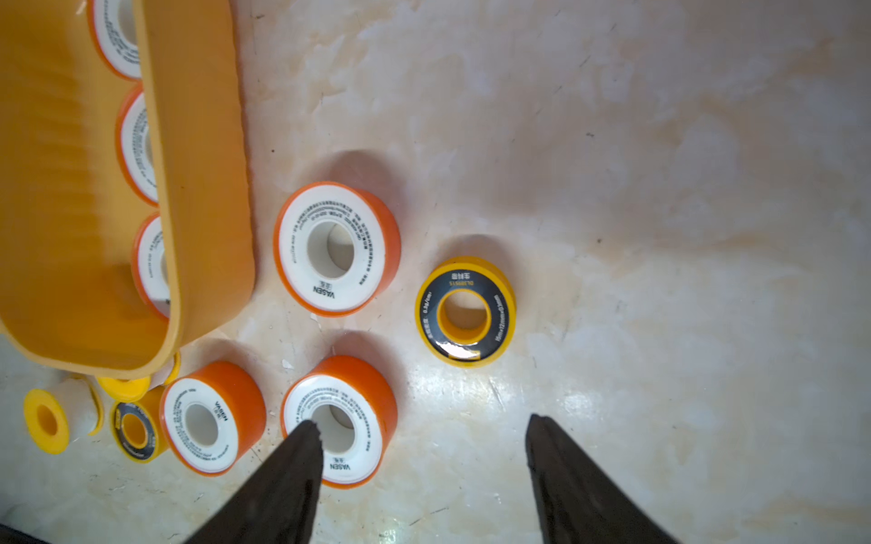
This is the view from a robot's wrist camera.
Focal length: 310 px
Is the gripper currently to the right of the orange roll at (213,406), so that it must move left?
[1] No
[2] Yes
[2]
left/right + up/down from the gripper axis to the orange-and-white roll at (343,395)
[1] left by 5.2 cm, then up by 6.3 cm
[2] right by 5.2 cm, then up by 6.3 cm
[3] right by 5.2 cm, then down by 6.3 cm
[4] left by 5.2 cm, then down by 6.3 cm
[4]
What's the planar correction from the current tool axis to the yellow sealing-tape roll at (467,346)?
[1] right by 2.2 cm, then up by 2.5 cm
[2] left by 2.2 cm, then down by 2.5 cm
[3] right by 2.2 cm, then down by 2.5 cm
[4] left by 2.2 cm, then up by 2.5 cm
[3]
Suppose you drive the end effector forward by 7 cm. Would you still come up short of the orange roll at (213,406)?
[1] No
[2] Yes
[2]
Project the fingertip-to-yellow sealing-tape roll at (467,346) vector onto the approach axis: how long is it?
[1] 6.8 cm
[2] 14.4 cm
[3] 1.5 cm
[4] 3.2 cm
[1]
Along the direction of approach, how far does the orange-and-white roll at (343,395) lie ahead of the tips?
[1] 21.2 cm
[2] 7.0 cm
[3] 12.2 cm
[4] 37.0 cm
[2]
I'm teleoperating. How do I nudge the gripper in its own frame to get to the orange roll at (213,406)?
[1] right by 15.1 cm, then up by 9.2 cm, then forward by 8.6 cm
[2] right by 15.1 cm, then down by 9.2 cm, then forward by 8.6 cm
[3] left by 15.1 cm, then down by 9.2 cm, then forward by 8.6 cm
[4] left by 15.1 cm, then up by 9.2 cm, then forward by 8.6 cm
[3]
